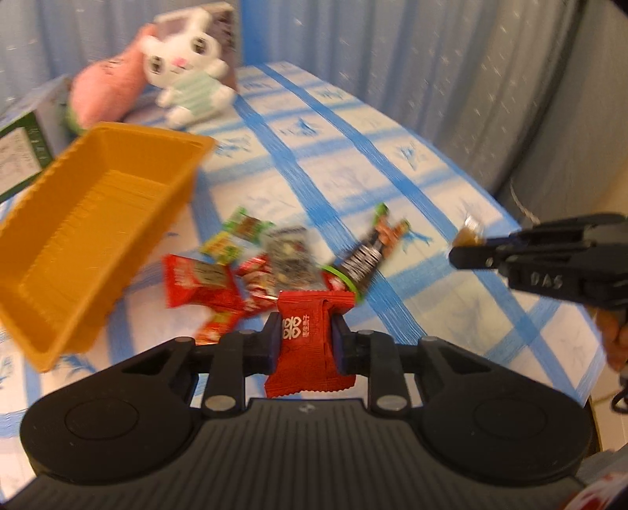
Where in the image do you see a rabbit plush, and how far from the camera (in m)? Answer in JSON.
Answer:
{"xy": [188, 66], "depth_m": 0.354}

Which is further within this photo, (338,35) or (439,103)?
(439,103)

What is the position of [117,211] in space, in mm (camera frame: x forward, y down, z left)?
(297, -44, 227)

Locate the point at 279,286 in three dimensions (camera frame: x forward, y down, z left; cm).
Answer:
(23.5, 3.0, 2.2)

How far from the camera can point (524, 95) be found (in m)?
0.771

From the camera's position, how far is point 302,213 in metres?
0.313

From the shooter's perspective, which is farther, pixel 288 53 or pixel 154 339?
pixel 288 53

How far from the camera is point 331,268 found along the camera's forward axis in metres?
0.250

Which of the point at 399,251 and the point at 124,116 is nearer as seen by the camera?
the point at 399,251

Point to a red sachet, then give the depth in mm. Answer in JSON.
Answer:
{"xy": [309, 345], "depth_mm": 128}

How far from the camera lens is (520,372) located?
0.667ft

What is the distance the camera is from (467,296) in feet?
0.836

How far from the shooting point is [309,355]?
12.6cm

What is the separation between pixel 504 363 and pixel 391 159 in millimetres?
295

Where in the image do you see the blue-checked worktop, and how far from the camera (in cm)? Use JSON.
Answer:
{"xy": [393, 188], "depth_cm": 34.7}

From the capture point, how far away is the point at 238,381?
69 mm

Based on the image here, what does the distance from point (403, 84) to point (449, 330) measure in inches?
32.30

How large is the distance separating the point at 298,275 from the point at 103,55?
2.504 feet

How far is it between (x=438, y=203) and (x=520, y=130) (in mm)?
982

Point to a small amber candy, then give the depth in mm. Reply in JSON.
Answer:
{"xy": [469, 233], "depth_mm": 200}

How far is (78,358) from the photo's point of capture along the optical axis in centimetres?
19.2

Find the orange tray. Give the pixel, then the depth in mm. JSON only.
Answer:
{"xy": [98, 219], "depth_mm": 288}
